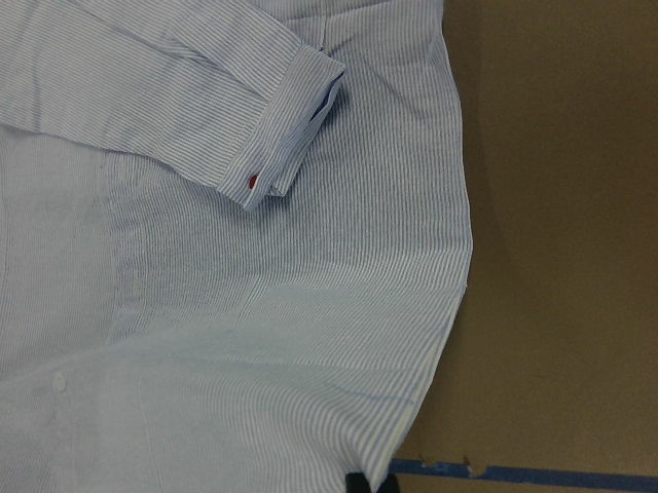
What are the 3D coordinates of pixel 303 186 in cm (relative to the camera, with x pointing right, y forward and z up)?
(-1.8, 33.0, 4.1)

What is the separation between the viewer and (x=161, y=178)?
0.367m

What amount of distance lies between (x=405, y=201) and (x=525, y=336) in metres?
0.112

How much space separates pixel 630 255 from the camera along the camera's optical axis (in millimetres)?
270

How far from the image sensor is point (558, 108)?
0.275 m

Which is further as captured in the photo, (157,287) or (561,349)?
(157,287)

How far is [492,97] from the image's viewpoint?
286 mm

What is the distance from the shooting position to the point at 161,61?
0.358m

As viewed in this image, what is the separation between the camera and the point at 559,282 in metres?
0.284

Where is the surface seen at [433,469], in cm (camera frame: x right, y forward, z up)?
(7.0, 32.1, -15.2)

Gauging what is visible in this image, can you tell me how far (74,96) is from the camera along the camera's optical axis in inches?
15.43

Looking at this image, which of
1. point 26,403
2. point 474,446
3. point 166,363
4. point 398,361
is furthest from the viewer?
point 26,403

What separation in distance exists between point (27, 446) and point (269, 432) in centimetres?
32.4

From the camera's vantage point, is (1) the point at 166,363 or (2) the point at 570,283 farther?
(1) the point at 166,363

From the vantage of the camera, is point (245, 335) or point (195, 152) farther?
point (195, 152)

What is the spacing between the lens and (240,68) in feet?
1.105

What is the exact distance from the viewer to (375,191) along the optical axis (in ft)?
1.026

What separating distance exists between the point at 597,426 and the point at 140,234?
0.345 m

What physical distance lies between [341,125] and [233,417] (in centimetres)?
19.3

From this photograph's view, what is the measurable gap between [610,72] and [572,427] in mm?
210

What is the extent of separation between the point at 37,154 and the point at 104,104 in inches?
3.38

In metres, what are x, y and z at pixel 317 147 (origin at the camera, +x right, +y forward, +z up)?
(-0.009, 0.326, 0.067)

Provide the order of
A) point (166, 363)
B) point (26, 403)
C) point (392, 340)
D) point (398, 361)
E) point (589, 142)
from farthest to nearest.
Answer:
point (26, 403)
point (166, 363)
point (589, 142)
point (392, 340)
point (398, 361)
